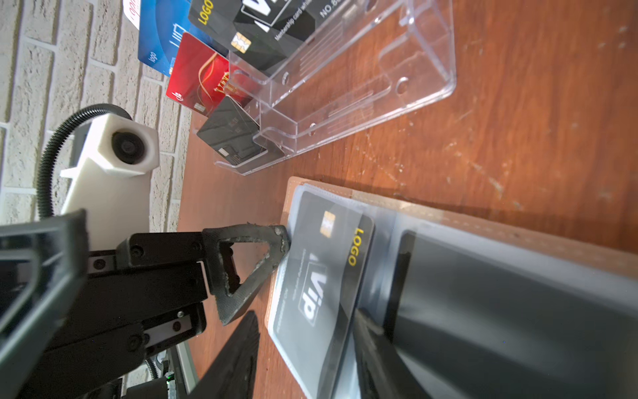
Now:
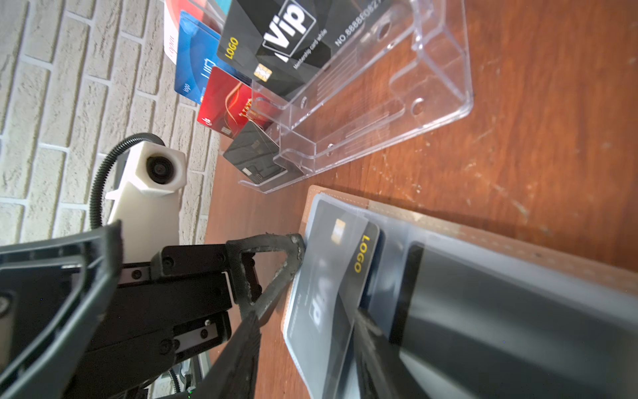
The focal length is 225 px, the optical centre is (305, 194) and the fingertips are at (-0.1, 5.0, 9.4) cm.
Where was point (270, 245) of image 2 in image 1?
[252, 236]
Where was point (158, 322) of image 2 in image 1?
[125, 316]
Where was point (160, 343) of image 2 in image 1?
[128, 339]
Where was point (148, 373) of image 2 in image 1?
[114, 372]
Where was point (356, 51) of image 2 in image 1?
[342, 23]
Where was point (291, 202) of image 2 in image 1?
[271, 183]
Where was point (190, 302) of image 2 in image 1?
[162, 293]
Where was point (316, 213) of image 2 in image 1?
[301, 205]
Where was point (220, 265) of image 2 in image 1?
[195, 254]
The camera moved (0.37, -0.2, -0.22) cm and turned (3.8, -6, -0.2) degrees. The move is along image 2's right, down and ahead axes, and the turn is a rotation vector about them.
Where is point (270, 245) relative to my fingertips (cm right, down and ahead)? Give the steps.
Same point in image 1: (252, 236)
Lens distortion: small
With the camera's turn undone = (252, 236) rotated by (-3.8, 6, 0.2) degrees = (276, 251)
Parallax in x = 276 - 270 = 6 px, too small to triangulate
Depth by eye ≈ 15.7 cm
Right of the camera ≈ -2.4 cm
Down from the camera ≈ 3.4 cm
Offset = (right, down, depth) - fingertips = (-2.4, 3.4, 15.7) - (-0.1, 5.0, 9.4) = (-2.3, -1.6, 6.3) cm
Would the fingertips close on that exact spot? no
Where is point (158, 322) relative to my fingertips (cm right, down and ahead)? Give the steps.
Same point in image 1: (125, 316)
Lens distortion: small
With the camera's turn undone = (125, 316) rotated by (-3.8, 6, 0.2) degrees = (155, 325)
Parallax in x = 155 - 158 = -3 px, too small to triangulate
Depth by eye ≈ 13.4 cm
Right of the camera ≈ -8.8 cm
Down from the camera ≈ 7.2 cm
Offset = (right, down, depth) - fingertips = (-8.8, 7.2, 13.4) - (-0.1, 5.0, 9.4) = (-8.7, 2.2, 4.0) cm
Would the fingertips close on that exact spot? no
